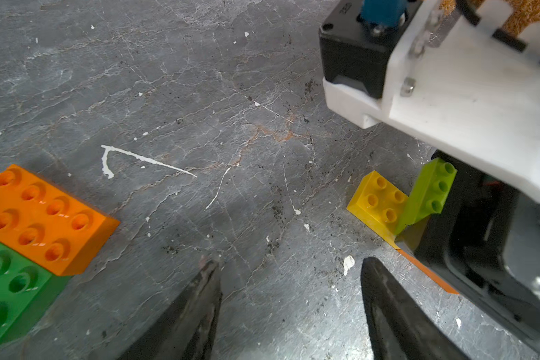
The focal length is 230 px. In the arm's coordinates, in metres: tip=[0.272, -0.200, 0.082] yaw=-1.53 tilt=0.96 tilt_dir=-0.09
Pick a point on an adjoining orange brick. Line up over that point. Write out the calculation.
Adjoining orange brick: at (31, 216)
Spot straight below the gripper: (274, 275)
Offset right in the picture ~ -0.139 m
Offset up in the picture ~ 0.028 m
Picture right, in the arm's axes = (cos(yaw), sin(yaw)) = (cos(-1.53), sin(-1.53)) = (0.041, -0.999)
Picture up, in the arm's axes = (-sin(yaw), cos(yaw)) = (0.999, 0.041)
Move = offset right * picture right + offset up * picture up = -0.139 * (0.041, -0.999) + 0.028 * (0.999, 0.041) = (0.022, 0.140) m
Target = tip + move = (0.272, -0.200) + (0.022, 0.140) = (0.294, -0.060) m
Length of the move = sqrt(0.022**2 + 0.140**2) = 0.142 m
Already lined up (within 0.02 m)? 0.142 >= 0.02, so no
